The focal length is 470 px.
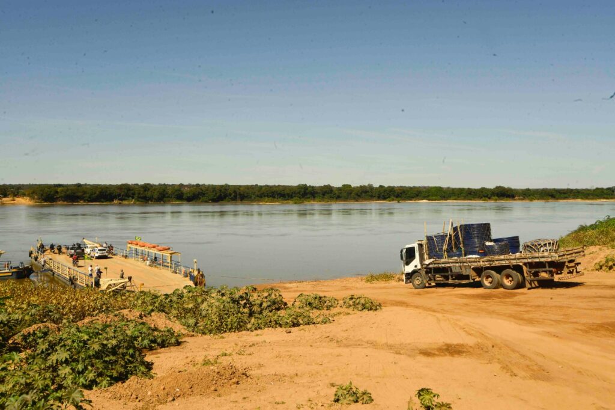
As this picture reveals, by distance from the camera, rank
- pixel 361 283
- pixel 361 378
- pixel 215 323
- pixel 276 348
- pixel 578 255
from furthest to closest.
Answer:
1. pixel 361 283
2. pixel 578 255
3. pixel 215 323
4. pixel 276 348
5. pixel 361 378

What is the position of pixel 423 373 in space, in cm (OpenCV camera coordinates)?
(310, 448, 1267)

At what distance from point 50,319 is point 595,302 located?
22.8 m

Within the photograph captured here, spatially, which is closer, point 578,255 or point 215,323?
point 215,323

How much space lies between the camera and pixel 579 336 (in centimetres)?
1636

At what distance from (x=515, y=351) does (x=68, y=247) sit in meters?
52.7

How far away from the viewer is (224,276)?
45.7 metres

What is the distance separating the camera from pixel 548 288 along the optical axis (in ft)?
86.1

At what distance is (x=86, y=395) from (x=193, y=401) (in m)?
2.33

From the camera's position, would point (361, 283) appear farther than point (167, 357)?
Yes

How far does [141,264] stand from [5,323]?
105 ft

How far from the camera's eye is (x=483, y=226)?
29062 mm

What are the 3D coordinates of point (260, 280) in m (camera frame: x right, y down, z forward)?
(-4.29, 6.94, 43.72)

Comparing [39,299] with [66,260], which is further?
[66,260]

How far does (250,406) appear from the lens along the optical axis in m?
10.3

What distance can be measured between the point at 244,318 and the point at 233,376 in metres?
6.54

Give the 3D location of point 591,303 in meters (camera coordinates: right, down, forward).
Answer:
(12.95, 4.50, 21.61)

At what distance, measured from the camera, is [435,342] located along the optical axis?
15.3 m

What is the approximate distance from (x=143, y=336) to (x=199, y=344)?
73.1 inches

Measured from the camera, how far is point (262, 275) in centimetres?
4684

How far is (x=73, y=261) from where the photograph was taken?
45375mm

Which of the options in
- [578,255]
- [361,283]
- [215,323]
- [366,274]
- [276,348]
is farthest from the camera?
[366,274]

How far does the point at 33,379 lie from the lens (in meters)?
9.82
